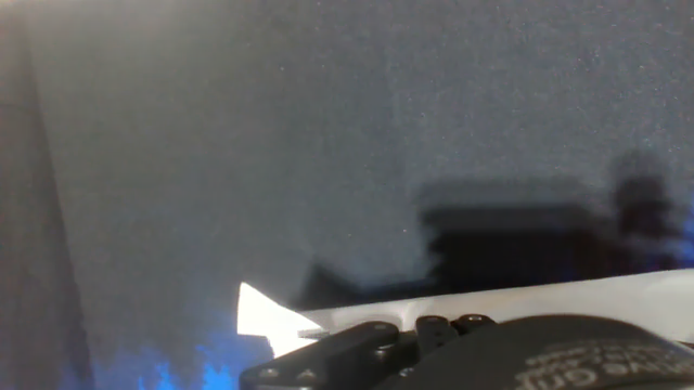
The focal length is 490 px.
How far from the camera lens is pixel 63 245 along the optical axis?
1.051ft

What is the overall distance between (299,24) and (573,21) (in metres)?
0.160

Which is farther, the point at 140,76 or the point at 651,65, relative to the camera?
the point at 140,76

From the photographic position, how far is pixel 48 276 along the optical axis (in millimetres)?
322

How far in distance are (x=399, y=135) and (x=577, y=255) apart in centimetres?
12.6

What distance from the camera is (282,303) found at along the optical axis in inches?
12.13

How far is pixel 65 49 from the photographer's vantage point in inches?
12.42

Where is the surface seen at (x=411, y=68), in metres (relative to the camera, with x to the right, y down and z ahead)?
(0.034, -0.077, 0.293)

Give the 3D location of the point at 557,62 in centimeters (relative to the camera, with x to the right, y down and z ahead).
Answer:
(11.8, -7.8, 28.5)

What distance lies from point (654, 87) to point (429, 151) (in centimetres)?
13.1

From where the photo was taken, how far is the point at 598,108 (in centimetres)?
28.4

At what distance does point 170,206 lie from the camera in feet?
1.025

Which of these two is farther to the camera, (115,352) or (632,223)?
(115,352)

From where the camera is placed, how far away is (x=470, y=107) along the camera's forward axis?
291 millimetres

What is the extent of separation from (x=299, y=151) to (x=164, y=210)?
0.095 m

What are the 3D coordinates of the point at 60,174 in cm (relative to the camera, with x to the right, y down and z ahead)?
(-19.0, -1.4, 31.9)

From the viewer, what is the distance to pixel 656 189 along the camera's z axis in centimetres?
28.4

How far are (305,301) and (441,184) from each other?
0.111 metres

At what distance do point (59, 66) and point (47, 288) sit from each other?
0.475ft

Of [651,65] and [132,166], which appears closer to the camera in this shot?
[651,65]

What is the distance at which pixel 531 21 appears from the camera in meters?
0.285
